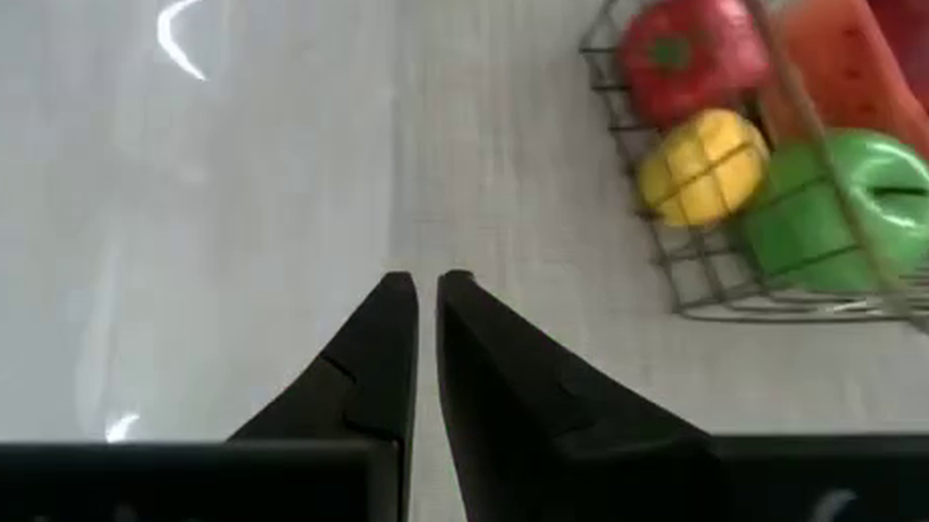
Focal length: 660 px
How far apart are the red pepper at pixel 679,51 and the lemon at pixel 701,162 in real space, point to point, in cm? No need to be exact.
They're about 6 cm apart.

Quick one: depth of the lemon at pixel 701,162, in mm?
Estimated at 314 mm.

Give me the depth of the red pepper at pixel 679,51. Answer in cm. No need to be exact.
Maybe 33 cm.

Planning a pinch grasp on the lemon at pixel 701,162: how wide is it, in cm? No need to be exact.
Probably around 6 cm.

